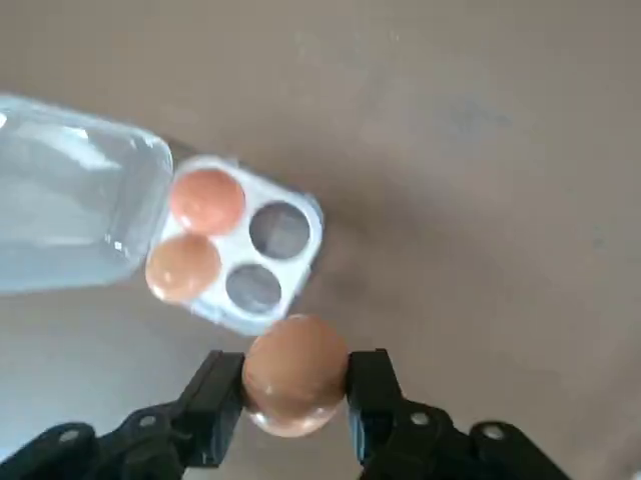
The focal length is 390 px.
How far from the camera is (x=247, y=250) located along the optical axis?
0.258 meters

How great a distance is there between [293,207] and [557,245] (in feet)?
0.609

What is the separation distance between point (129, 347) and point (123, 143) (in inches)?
7.01

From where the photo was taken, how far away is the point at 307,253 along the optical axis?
25.2cm

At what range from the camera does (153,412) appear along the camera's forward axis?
0.098 metres

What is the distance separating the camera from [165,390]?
1.090 feet

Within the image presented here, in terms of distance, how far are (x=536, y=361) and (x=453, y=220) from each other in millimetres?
130

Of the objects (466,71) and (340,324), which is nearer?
(466,71)

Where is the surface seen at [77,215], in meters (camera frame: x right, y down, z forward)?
(-0.154, -0.018, 0.241)

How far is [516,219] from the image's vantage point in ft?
0.870

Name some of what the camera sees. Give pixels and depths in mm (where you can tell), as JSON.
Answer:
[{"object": "egg", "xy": [294, 372], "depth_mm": 118}, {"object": "small tray", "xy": [300, 215]}]

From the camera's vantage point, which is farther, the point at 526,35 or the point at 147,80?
the point at 147,80

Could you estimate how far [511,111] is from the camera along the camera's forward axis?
247 mm

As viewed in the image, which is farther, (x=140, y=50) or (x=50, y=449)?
(x=140, y=50)

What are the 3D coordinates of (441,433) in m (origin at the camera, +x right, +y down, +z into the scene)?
(0.027, 0.044, 0.090)

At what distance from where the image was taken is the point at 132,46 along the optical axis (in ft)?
0.849

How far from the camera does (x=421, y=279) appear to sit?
0.929 ft

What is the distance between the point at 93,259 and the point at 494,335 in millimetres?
285
